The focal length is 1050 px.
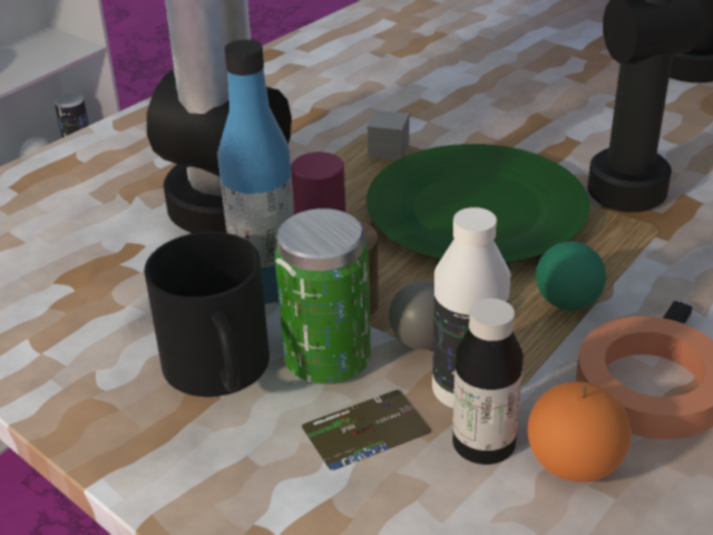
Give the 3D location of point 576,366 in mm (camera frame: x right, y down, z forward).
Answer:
(178, 80, 859)

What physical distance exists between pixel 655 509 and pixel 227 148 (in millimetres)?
426

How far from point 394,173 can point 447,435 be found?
1.192 ft

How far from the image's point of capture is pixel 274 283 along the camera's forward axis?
924 millimetres

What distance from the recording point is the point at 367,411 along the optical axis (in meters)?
0.821

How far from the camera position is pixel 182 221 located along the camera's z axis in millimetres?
1021

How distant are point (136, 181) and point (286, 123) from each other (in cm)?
19.6

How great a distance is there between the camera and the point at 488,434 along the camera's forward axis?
29.74 inches

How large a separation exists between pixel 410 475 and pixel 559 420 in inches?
4.63

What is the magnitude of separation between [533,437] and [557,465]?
0.084 feet

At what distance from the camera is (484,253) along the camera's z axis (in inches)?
29.47

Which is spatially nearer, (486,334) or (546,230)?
(486,334)

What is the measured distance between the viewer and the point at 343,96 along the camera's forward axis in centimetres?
125.6

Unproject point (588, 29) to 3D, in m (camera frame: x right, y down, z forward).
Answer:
(0.304, -0.312, 1.390)

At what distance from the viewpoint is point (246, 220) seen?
2.898 feet

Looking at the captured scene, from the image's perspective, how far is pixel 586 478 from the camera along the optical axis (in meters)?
0.734

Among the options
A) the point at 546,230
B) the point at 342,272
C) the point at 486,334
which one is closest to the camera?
the point at 486,334

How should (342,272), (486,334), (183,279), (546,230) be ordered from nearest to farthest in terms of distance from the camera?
(486,334), (342,272), (183,279), (546,230)

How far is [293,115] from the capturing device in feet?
4.008

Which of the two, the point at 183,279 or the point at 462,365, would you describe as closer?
the point at 462,365

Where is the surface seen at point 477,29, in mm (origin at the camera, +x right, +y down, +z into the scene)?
(160, -315, 1401)

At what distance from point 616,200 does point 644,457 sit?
1.077ft
